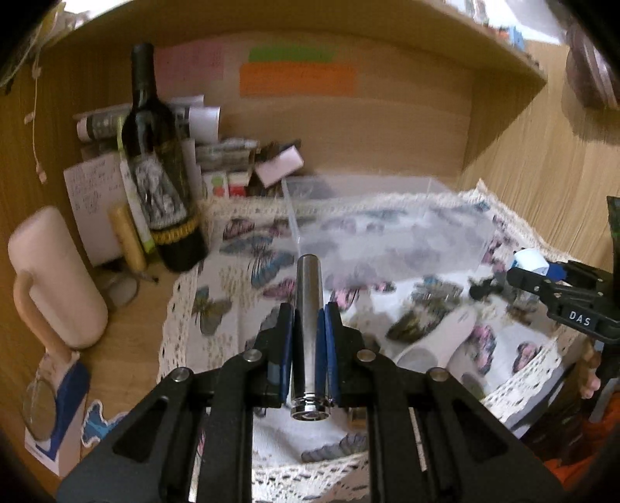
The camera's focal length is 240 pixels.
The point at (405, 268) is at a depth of 25.1 cm.
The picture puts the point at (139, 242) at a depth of 26.8 cm.
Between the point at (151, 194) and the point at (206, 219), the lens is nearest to the point at (151, 194).
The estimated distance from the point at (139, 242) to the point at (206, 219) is 10.7 cm.
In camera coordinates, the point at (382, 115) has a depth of 40.0 cm.
